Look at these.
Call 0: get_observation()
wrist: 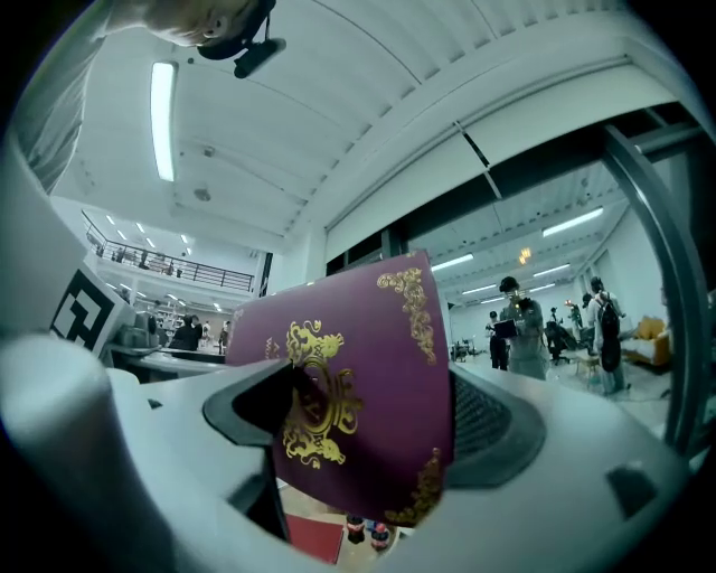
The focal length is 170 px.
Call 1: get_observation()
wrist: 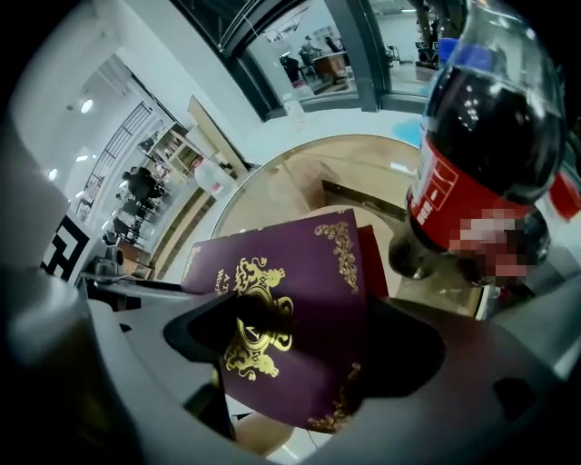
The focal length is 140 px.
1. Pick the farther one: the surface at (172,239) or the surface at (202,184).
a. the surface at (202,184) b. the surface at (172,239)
b. the surface at (172,239)
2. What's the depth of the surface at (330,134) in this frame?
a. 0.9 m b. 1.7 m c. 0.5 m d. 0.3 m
c. 0.5 m
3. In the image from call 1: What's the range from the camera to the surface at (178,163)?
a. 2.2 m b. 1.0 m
a. 2.2 m
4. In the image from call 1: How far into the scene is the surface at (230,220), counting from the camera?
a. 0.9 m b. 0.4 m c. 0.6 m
b. 0.4 m
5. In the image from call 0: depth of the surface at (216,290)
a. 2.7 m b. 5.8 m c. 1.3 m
b. 5.8 m
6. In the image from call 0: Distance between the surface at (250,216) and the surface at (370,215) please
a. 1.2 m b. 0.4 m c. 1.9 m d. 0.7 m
c. 1.9 m
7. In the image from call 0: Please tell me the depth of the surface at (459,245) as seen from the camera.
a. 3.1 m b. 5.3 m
a. 3.1 m
